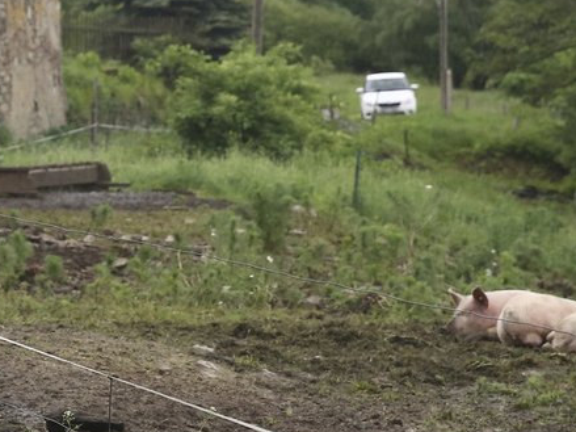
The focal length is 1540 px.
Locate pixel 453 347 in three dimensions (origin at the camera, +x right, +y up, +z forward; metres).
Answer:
(1.04, -0.83, 9.87)

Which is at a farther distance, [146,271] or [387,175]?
[387,175]

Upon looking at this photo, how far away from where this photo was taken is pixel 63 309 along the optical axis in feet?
32.5

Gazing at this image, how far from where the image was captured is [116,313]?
10.0 meters

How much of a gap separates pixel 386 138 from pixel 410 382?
32.1 metres

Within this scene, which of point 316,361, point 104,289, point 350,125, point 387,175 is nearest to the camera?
point 316,361

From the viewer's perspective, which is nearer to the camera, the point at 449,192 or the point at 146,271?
the point at 146,271

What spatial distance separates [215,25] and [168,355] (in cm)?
3604

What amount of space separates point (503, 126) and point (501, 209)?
21.5m

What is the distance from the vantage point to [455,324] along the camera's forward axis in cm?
1041

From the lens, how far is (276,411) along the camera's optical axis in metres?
7.59

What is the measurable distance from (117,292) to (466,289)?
165 inches

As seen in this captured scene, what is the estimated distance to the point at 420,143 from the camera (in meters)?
42.4

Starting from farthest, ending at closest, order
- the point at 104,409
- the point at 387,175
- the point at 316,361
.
the point at 387,175 → the point at 316,361 → the point at 104,409

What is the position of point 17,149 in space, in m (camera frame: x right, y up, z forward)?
(-5.11, 1.27, 28.83)

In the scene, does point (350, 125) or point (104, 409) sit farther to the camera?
point (350, 125)

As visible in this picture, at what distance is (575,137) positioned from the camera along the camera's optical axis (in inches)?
1475

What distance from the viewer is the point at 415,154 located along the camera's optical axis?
4029 cm

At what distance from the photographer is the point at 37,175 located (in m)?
18.8

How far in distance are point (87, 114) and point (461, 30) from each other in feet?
131

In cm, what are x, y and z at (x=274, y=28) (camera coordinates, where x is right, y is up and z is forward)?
(-58, 819, 6725)

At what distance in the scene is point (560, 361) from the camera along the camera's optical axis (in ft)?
31.2

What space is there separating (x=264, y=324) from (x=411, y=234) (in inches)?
291
